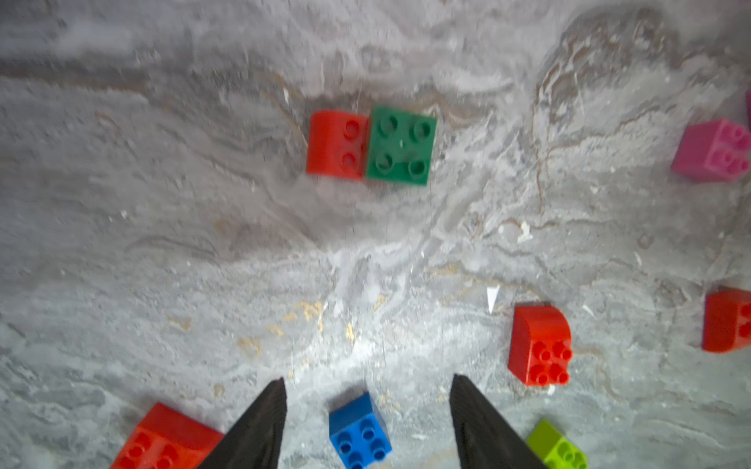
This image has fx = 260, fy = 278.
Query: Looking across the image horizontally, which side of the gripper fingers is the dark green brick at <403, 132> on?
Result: right
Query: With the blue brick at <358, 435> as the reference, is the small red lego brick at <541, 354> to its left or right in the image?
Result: right
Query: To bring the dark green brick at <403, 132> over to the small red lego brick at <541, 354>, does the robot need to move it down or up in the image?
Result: down
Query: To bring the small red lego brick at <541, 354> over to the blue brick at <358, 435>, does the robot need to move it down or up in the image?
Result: down
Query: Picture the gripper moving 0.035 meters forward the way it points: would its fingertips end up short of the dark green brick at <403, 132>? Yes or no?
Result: Yes.
